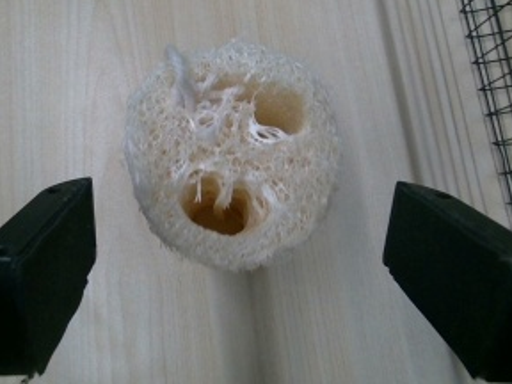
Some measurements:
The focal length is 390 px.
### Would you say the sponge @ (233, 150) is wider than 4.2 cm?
yep

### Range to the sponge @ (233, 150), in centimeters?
That's 10.4 cm.

